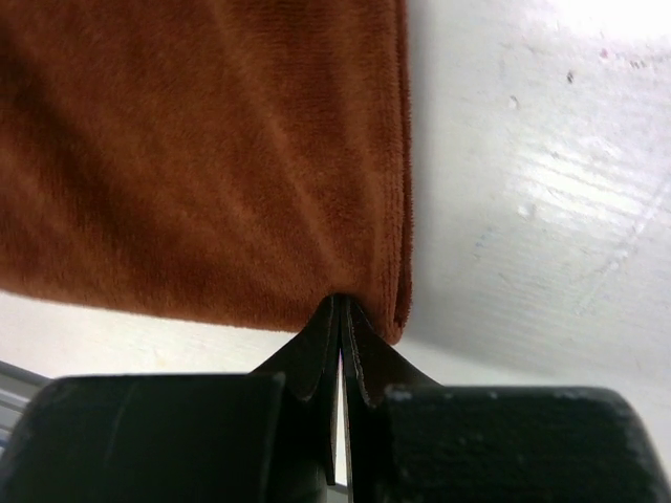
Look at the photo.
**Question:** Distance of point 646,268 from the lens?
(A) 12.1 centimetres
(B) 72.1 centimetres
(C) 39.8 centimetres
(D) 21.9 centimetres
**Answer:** A

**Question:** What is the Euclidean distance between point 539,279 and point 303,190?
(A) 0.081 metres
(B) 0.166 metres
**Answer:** A

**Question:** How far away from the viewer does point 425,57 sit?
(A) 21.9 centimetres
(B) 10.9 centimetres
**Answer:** B

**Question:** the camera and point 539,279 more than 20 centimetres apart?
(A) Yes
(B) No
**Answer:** B

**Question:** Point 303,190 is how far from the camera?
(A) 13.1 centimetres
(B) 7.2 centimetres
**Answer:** A

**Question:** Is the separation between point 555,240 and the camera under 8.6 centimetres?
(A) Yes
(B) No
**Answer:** B

